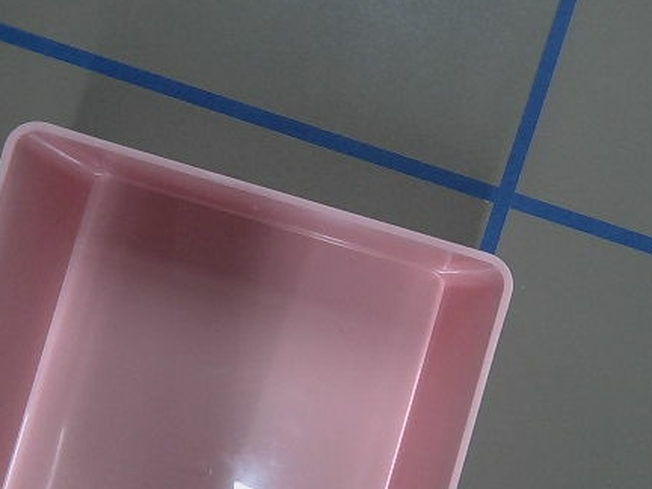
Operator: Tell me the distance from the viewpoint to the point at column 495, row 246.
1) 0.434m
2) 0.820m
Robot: 1)
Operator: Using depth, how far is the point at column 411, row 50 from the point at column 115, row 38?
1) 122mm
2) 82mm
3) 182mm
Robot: 3)
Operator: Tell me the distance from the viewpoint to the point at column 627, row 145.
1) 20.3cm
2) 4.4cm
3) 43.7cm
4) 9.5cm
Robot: 3)
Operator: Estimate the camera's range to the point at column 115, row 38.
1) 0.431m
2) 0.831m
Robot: 1)
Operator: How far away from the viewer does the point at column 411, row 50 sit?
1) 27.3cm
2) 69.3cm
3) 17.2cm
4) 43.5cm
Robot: 4)
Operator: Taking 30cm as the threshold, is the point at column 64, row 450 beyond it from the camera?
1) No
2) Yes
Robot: 2)
